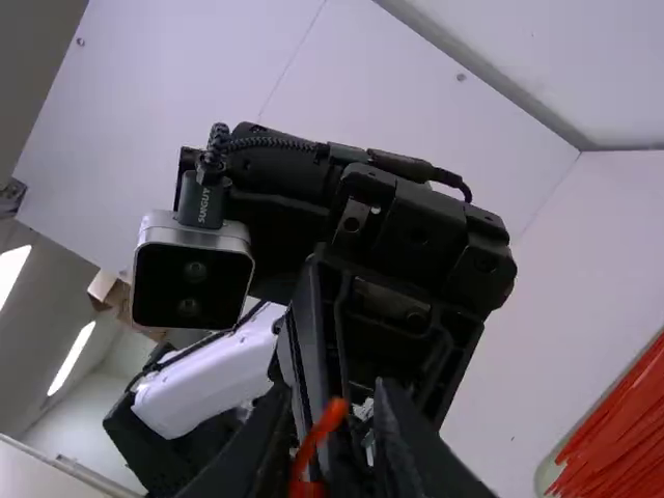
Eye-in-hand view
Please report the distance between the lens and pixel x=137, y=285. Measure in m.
0.145
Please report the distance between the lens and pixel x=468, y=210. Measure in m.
0.150
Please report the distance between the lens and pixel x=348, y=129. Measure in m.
0.833
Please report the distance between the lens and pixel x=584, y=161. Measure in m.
0.822
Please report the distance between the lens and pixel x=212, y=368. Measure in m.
0.317
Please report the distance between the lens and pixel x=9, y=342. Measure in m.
3.214
